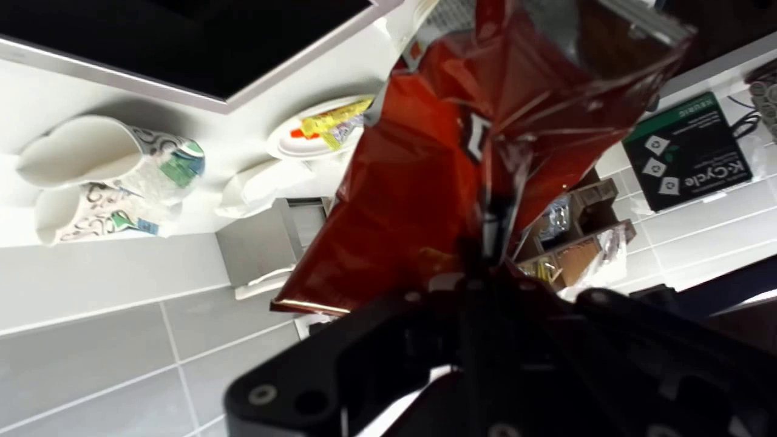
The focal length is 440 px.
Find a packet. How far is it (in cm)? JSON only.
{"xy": [527, 79], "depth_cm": 11.8}
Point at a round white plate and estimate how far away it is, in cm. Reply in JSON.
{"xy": [287, 147], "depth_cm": 50.5}
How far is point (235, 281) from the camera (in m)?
0.808
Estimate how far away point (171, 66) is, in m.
0.316
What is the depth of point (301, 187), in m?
0.710
